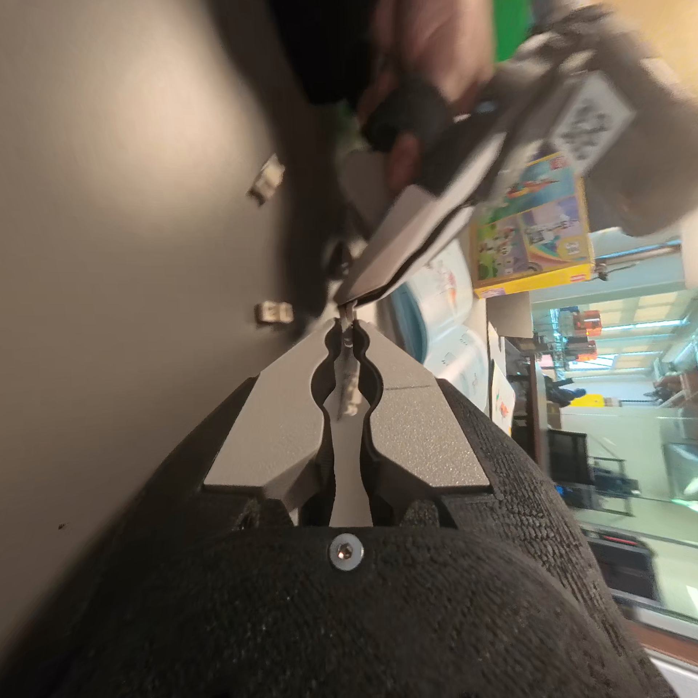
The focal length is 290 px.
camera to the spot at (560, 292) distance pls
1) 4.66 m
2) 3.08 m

1) 4.66 m

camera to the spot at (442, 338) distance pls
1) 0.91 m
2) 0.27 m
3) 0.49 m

2) 0.27 m

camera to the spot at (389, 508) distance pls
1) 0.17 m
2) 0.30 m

1) 0.17 m

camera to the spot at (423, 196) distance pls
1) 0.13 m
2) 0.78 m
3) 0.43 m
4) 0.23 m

1) 0.13 m

